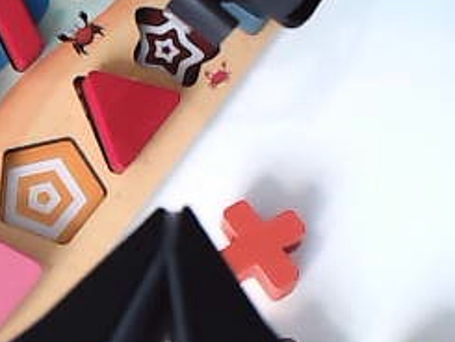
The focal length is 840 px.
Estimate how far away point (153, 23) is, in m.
0.339
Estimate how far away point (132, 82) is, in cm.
31.8
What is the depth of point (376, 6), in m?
0.368
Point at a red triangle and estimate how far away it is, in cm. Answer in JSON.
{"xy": [130, 110], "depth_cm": 31.4}
